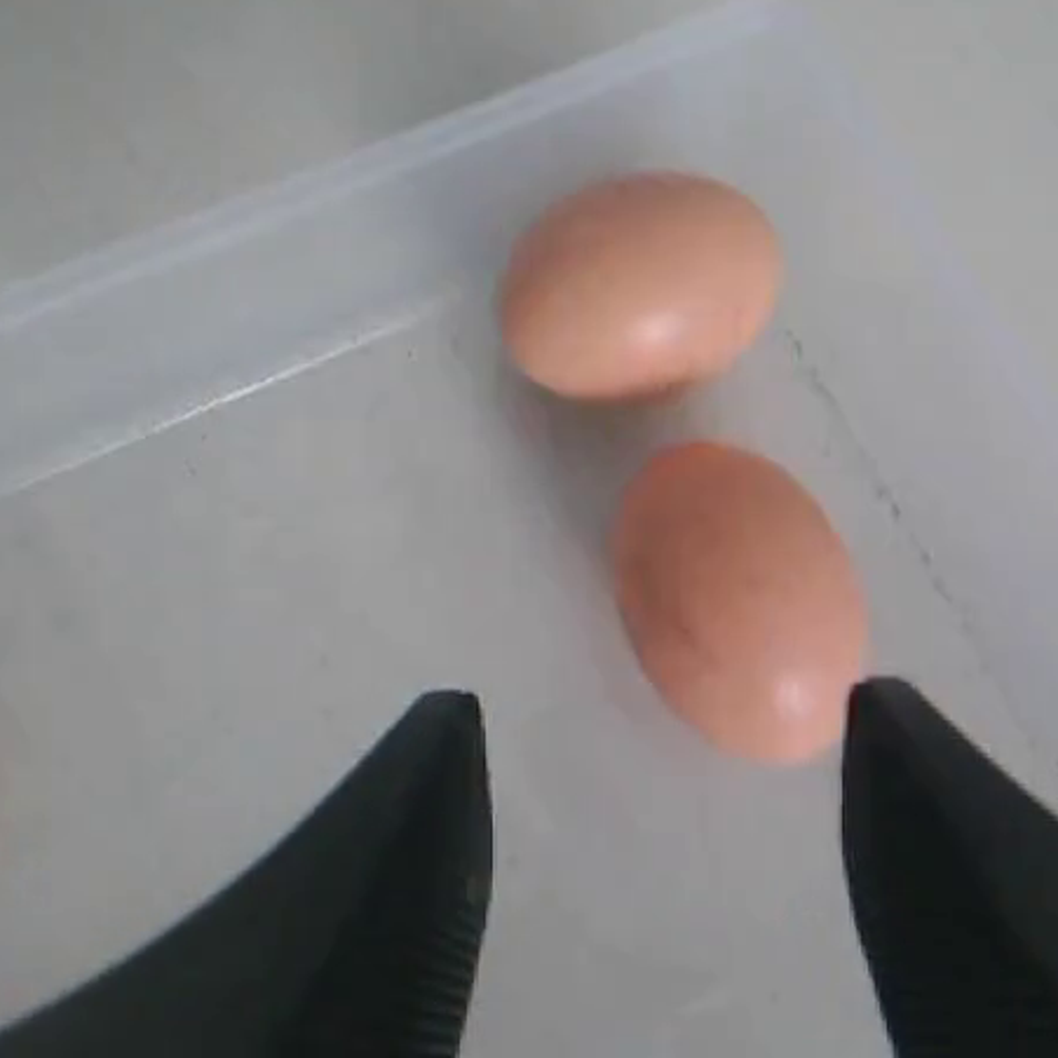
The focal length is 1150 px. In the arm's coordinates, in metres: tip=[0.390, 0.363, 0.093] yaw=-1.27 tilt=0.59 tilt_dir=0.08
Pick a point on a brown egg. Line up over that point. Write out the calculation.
Brown egg: pixel (737, 589)
Going straight down, the gripper lands at: (558, 742)
Gap right in the image ~ 0.026 m
Gap up in the image ~ 0.027 m
Image right, in the arm's axes = (cos(yaw), sin(yaw)) = (cos(-1.27), sin(-1.27)) = (0.296, -0.955)
Image up, in the arm's axes = (-sin(yaw), cos(yaw)) = (0.955, 0.296)
Move = gap right * image right + gap up * image up = 0.026 * (0.296, -0.955) + 0.027 * (0.955, 0.296) = (0.033, -0.017) m
Target = tip + move = (0.390, 0.363) + (0.033, -0.017) = (0.423, 0.346) m
Length of the move = sqrt(0.033**2 + (-0.017)**2) = 0.037 m
Lined up before the move (within 0.02 m)? 0.037 >= 0.02, so no
